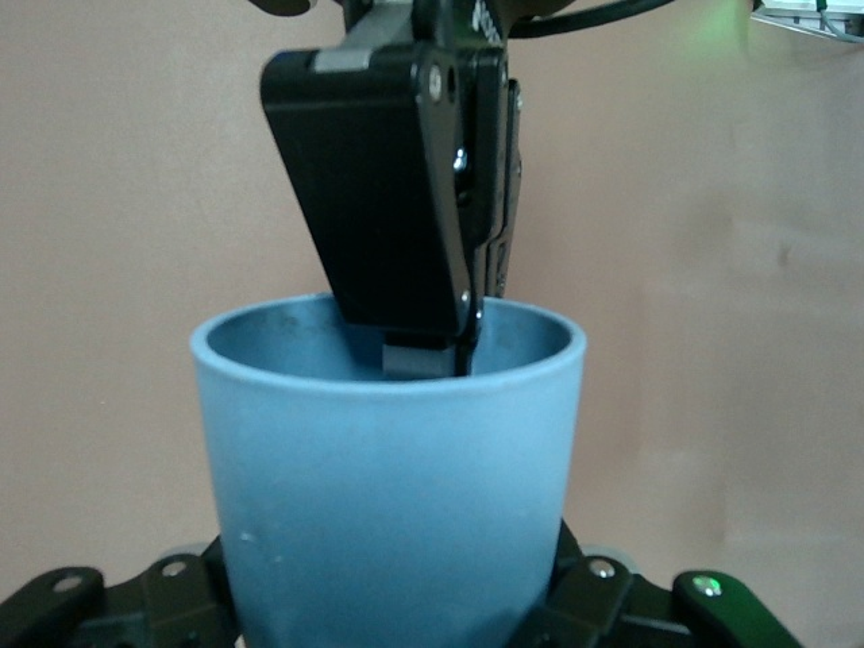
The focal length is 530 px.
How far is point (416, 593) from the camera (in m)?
0.086
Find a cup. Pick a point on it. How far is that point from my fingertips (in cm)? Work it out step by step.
Where the fingertips would meet: at (403, 527), depth ≈ 16.4 cm
Cup: at (388, 506), depth ≈ 8.1 cm
Forward = object depth - fingertip depth = 8.1 - 16.4 = -8.3 cm
Right of the fingertips ≈ 0.3 cm
Down from the fingertips ≈ -3.5 cm
Straight-line distance = sqrt(forward^2 + right^2 + down^2) = sqrt((-8.3)^2 + 0.3^2 + (-3.5)^2) = 9.0 cm
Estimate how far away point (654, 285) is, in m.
0.544
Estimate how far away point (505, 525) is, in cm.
9.0
